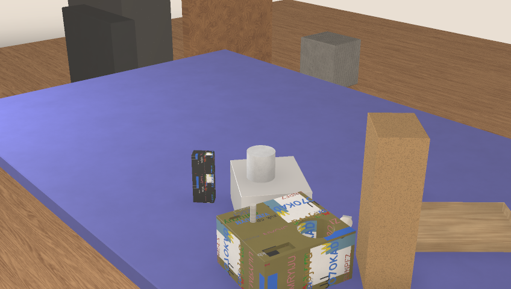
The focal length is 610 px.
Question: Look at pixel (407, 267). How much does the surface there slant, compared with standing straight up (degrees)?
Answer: 0

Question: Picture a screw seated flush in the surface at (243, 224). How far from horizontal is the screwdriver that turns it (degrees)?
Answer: 90

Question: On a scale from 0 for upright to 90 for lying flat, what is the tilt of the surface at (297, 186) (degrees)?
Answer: 90

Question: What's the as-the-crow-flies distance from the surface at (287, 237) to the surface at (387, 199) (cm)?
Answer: 13

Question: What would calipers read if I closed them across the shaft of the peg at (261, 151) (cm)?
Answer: 4

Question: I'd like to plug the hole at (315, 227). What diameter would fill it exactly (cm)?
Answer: 5

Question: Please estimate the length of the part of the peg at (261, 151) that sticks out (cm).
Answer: 4

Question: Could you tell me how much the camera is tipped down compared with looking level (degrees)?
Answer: 24

